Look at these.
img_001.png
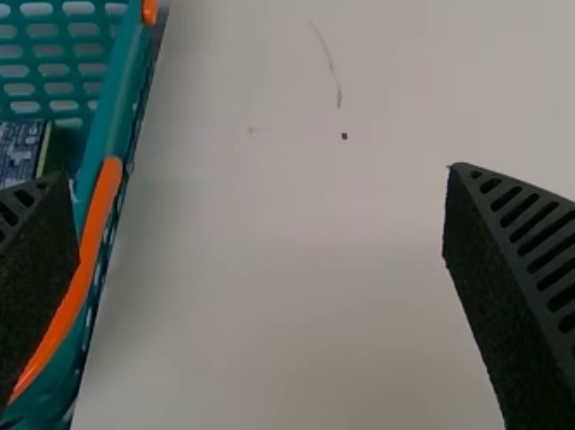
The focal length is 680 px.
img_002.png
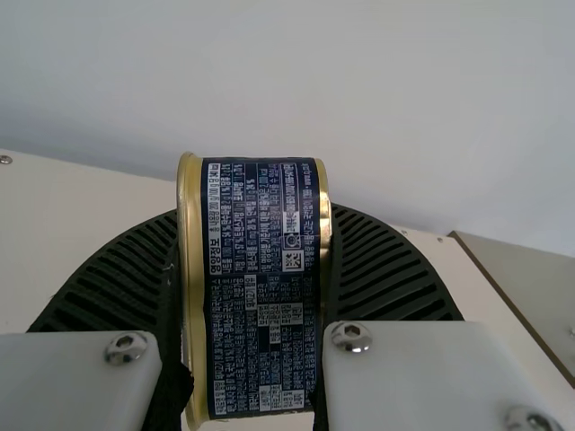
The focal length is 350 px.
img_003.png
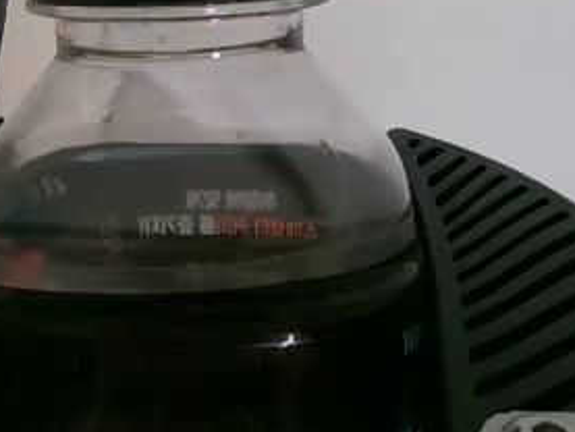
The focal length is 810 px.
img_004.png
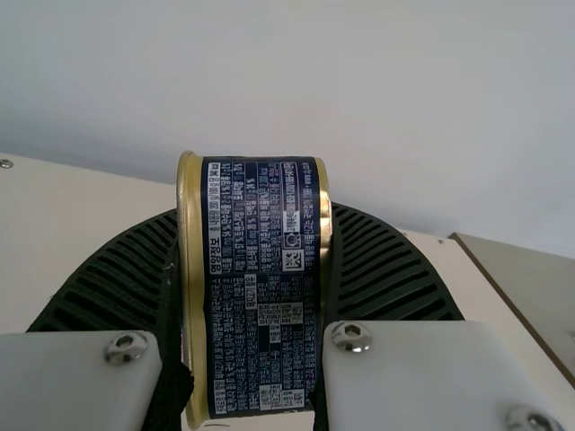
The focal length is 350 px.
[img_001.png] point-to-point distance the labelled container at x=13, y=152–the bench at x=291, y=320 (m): 0.316
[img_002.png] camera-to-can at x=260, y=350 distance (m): 0.111
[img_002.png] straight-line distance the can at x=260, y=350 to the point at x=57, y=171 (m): 0.412
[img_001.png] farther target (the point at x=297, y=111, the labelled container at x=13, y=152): labelled container at x=13, y=152
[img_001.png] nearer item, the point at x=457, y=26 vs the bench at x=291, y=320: bench at x=291, y=320
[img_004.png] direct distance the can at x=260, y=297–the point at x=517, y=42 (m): 0.599
